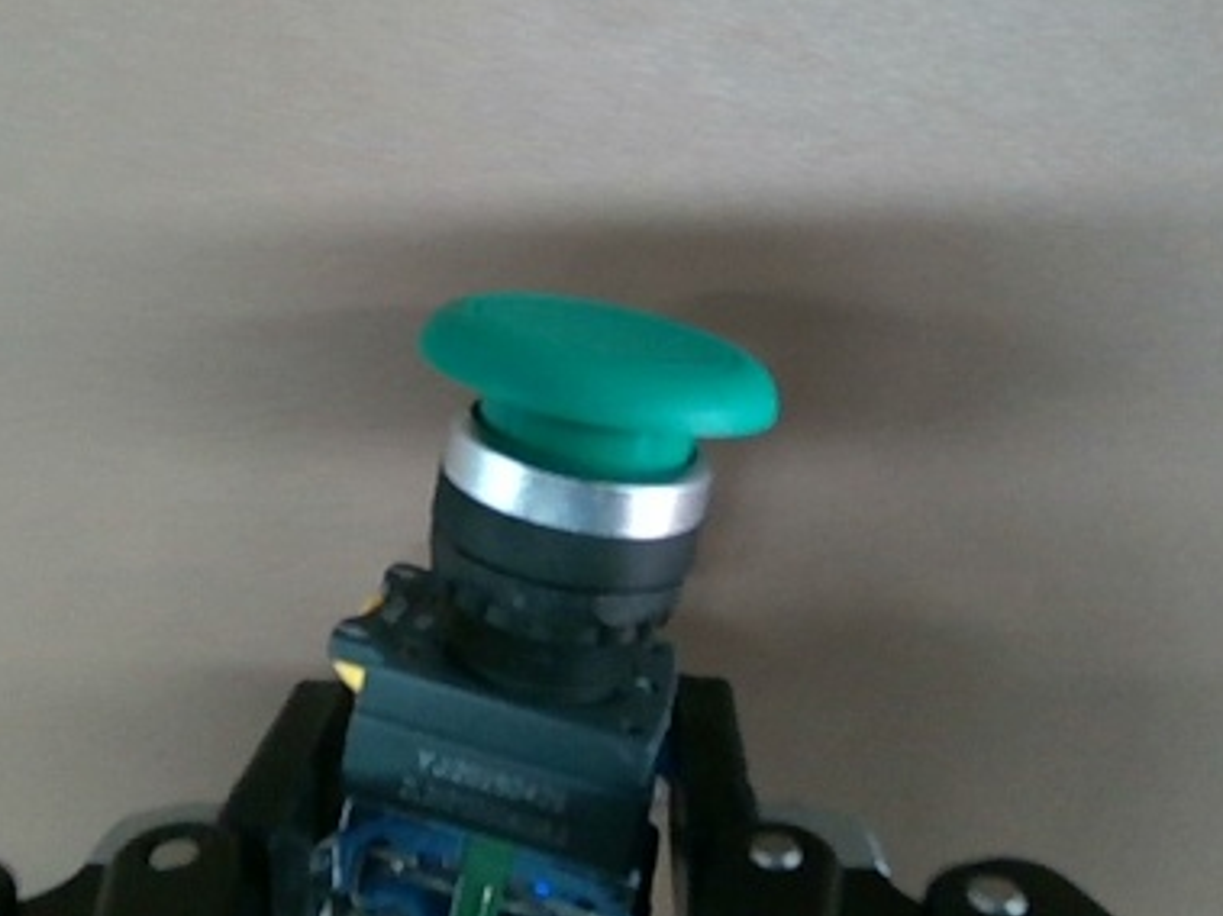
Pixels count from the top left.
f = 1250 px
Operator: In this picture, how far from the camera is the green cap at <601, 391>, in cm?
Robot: 13.0 cm
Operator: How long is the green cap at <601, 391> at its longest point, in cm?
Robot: 3.8 cm
